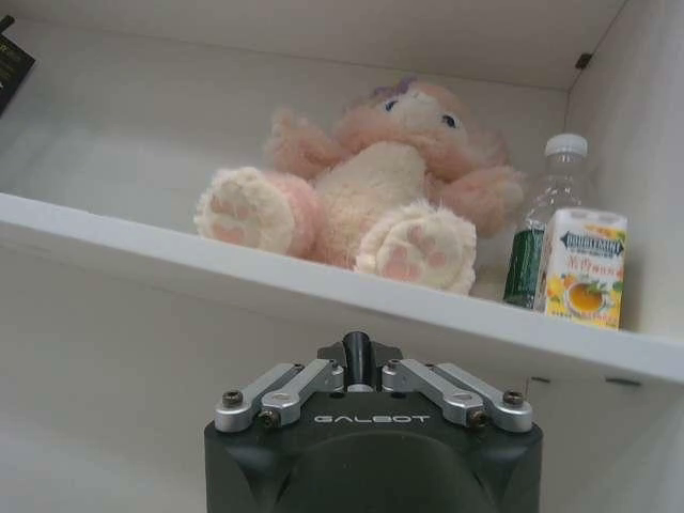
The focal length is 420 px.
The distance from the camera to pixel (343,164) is 0.390 m.
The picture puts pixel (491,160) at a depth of 0.411 m.
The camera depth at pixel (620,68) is 0.363 m.
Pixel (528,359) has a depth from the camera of 0.264 m.
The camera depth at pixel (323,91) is 0.542 m.
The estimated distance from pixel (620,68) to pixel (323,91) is 0.326 m.
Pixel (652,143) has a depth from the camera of 0.280 m.
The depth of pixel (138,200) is 0.534 m.
